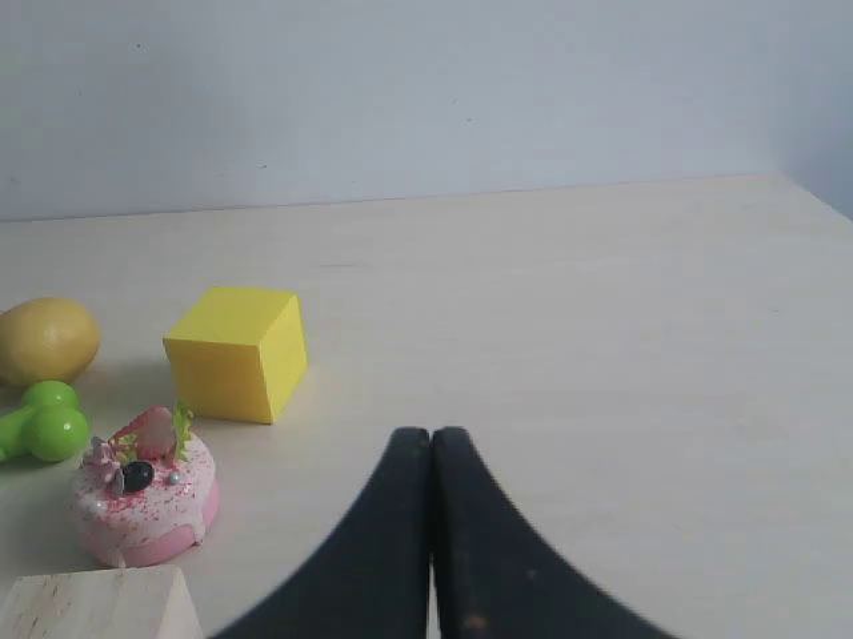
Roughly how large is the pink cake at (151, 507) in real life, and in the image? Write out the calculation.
True size ~ 6.4 cm
Edges: (115, 434), (175, 555)
Apparent size = sqrt((175 - 115)**2 + (555 - 434)**2) = 135 px
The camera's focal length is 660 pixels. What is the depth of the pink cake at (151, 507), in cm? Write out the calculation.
Distance from the camera = focal length * true size / apparent size = 660 * 6.4 / 135 = 31.3 cm
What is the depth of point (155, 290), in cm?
53.9
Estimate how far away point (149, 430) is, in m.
0.316
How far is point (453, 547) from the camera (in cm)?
7.8
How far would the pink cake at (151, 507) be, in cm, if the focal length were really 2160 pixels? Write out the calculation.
Distance from the camera = focal length * true size / apparent size = 2160 * 6.4 / 135 = 102.4 cm
